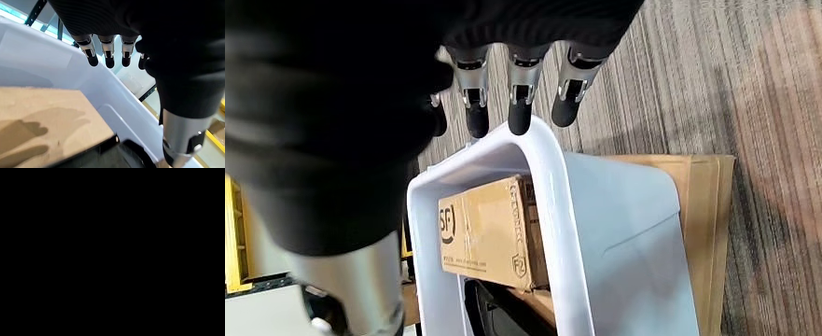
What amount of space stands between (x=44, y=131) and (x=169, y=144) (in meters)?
0.129

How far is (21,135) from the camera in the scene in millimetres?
113

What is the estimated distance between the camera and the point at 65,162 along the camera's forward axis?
10.1cm

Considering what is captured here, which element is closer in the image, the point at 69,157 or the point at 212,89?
the point at 212,89

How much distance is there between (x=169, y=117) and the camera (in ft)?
0.218

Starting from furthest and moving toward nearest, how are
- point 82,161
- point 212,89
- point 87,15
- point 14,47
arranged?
point 14,47, point 82,161, point 87,15, point 212,89

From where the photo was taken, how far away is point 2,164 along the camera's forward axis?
0.088 metres

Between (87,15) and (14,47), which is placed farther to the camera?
(14,47)

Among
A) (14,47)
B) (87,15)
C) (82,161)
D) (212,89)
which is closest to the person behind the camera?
(212,89)

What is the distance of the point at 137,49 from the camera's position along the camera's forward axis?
0.217ft

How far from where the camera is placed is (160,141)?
0.241 metres

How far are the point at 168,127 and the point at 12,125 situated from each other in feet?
0.481

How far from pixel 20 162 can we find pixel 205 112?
143 millimetres

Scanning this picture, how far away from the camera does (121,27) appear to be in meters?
0.077

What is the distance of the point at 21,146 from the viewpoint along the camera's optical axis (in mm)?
106

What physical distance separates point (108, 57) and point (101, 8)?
122 millimetres

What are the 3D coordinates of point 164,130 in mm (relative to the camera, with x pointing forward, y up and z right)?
(75, -32, 35)

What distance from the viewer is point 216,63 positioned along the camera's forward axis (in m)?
0.045

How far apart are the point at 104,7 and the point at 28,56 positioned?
0.185 meters

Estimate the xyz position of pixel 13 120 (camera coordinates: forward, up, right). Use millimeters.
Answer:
(121, -39, -105)

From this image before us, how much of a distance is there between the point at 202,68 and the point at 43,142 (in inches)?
5.81

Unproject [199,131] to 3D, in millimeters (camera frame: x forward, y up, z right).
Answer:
(62, -27, 49)

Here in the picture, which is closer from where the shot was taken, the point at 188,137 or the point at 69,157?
the point at 188,137
